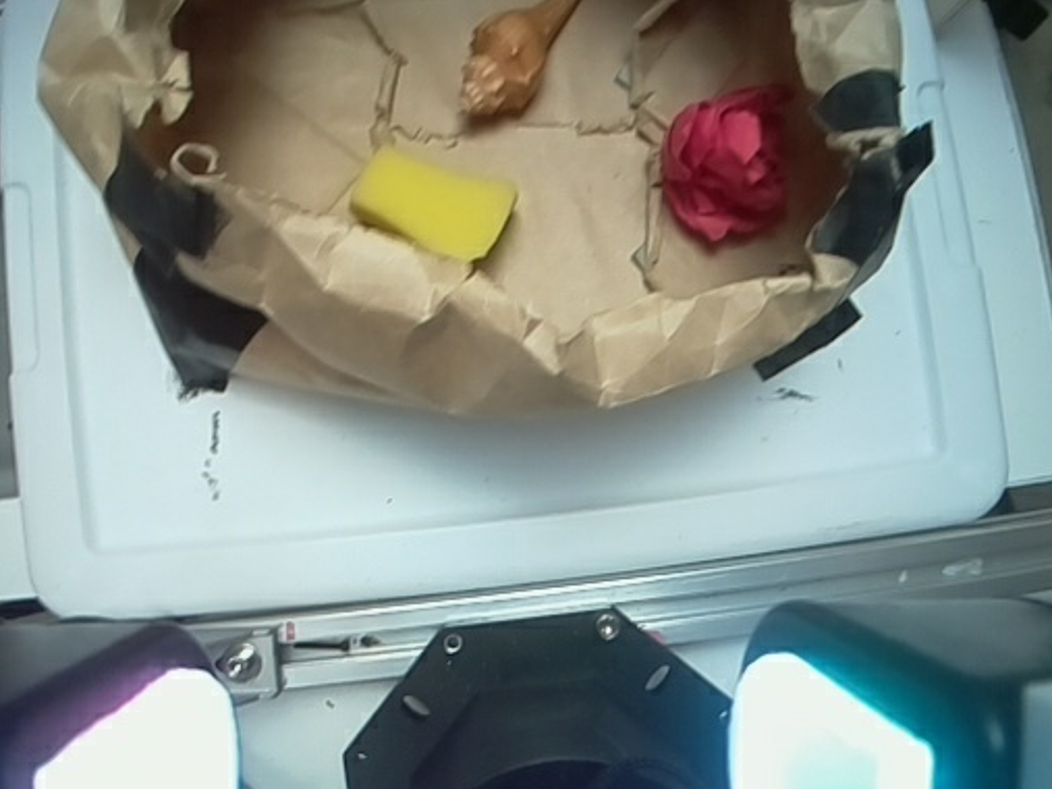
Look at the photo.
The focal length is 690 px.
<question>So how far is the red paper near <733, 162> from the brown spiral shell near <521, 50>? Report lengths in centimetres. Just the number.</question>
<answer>9.6</answer>
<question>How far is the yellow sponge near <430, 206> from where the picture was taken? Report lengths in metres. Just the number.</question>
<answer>0.257</answer>
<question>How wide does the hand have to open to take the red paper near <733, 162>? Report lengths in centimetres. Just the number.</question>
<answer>4.7</answer>
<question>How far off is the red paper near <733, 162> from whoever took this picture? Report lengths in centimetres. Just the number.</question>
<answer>23.9</answer>
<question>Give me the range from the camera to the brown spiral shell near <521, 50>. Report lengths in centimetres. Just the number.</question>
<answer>26.8</answer>
